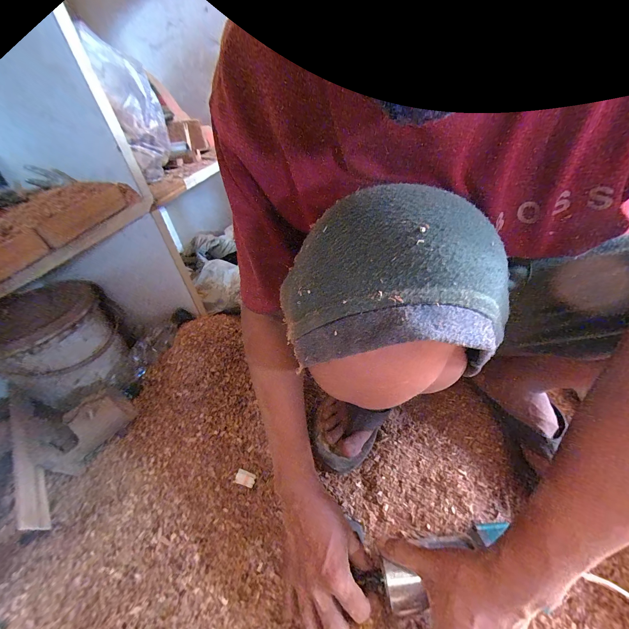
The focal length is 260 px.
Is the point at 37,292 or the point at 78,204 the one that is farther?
the point at 37,292

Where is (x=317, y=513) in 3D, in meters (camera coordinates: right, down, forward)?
(0.003, 0.222, 0.294)

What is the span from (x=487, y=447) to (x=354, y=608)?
0.309m

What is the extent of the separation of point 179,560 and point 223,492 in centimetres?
8.6

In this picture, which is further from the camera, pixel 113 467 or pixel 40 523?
pixel 113 467

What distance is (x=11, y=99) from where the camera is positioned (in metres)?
0.369

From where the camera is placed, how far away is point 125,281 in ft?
1.837

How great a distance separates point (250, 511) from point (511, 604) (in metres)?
0.309

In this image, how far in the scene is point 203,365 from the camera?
449 mm

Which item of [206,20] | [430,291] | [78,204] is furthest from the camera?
[206,20]

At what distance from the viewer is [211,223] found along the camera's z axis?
3.055 feet

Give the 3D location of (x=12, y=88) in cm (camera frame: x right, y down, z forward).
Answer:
(-41.4, -31.0, 36.2)

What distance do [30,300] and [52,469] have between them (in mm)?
253

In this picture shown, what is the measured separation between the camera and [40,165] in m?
0.398

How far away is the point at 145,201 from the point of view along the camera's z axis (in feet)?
1.299

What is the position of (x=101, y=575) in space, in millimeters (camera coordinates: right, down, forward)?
(-259, 316, 320)

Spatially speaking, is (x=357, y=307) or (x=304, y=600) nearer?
(x=357, y=307)

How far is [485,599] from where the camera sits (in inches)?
9.15

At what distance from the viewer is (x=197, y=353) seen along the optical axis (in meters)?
0.449

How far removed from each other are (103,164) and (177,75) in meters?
0.493

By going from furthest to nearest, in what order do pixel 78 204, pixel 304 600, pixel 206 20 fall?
pixel 206 20 → pixel 78 204 → pixel 304 600

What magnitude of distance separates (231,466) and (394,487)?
256mm

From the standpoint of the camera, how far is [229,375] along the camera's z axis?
0.466 metres
